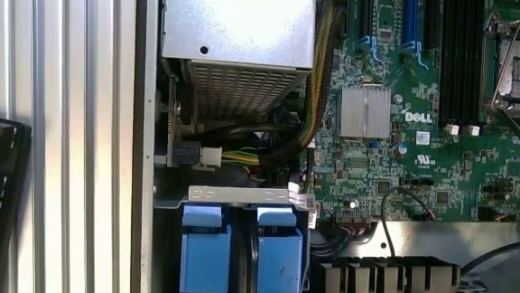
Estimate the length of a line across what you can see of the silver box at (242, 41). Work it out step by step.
Physical size: about 6.1 cm
Endpoints: (163, 41), (313, 41)
Size in pixels = 313 - 163 = 150 px
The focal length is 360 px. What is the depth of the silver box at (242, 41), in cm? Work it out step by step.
Distance from the camera = focal length * physical size / size in pixels = 360 * 6.1 / 150 = 14.6 cm
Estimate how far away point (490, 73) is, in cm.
32.0
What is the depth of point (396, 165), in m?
0.310
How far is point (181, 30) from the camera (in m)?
0.139
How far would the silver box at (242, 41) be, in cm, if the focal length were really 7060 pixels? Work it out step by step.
Distance from the camera = focal length * physical size / size in pixels = 7060 * 6.1 / 150 = 287.1 cm
